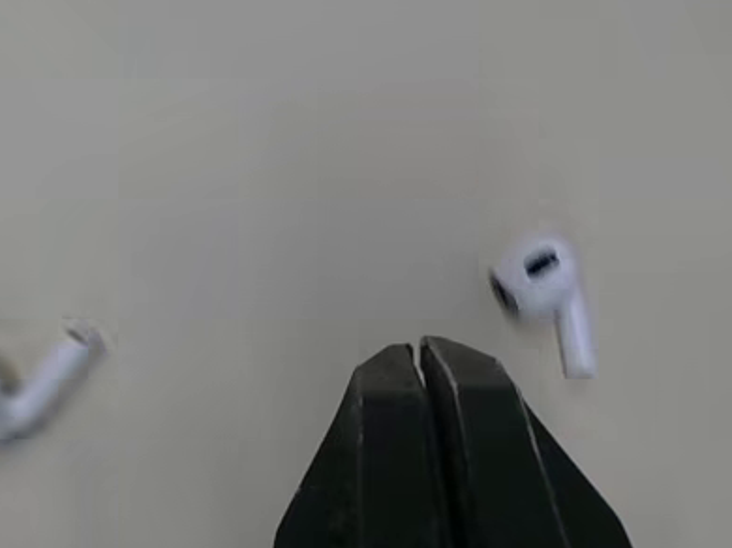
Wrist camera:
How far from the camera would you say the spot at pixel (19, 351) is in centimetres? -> 13.6
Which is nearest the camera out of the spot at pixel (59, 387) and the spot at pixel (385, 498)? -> spot at pixel (385, 498)
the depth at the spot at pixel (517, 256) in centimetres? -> 14.8
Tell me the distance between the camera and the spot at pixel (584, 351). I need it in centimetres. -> 14.9
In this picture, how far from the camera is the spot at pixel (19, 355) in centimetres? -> 13.6
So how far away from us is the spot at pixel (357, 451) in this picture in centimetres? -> 6.9
